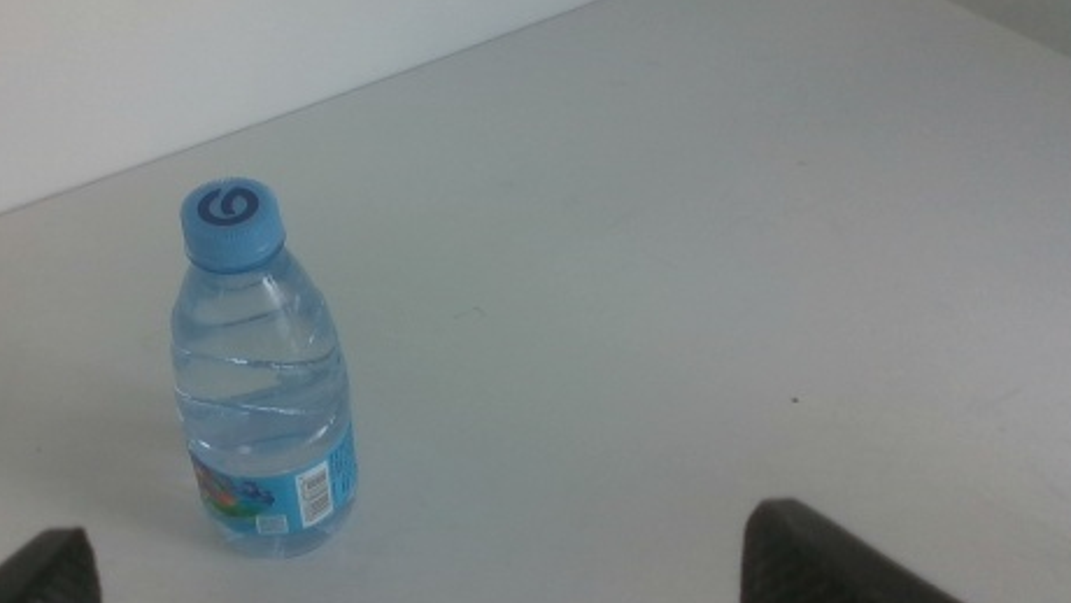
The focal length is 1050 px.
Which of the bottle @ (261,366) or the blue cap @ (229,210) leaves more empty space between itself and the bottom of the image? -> The blue cap.
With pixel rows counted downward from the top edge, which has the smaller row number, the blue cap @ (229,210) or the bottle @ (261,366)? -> The blue cap.
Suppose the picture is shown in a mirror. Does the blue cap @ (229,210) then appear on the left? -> No.
